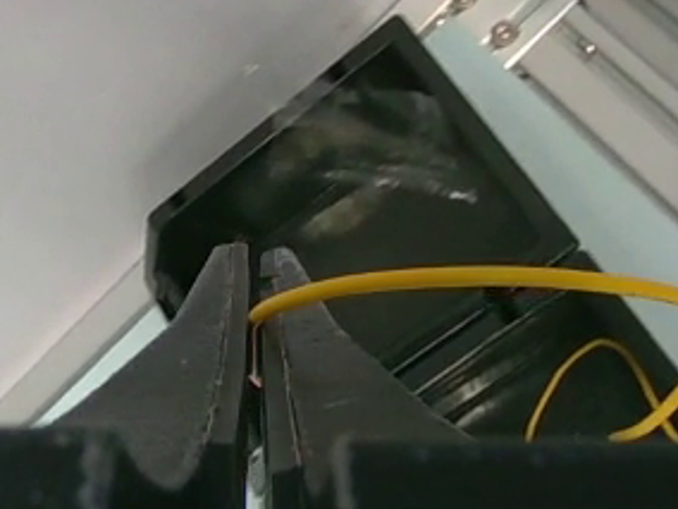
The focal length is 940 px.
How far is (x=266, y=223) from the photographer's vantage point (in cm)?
43.5

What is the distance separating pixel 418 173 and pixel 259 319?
258 mm

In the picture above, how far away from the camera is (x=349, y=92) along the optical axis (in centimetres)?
37.4

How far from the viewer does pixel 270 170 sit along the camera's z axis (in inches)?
15.74

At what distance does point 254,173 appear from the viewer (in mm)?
401

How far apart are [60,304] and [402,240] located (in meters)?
0.209

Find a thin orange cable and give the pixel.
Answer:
(516, 276)

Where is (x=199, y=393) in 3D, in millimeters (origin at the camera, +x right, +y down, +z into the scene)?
(-13, 13, 90)

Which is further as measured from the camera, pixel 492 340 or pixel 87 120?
pixel 87 120

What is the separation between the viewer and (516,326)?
0.348 m

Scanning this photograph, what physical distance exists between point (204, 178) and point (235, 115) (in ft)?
0.252

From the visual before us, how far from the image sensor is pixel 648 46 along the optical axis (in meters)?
0.442

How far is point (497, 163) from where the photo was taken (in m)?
0.355

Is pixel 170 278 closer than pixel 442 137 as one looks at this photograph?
No

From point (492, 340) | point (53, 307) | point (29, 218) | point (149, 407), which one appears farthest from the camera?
point (53, 307)

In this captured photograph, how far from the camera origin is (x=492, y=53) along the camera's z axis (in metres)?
0.461

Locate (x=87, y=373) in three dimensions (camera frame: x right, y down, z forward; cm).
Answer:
(-13.6, 6.4, 50.3)
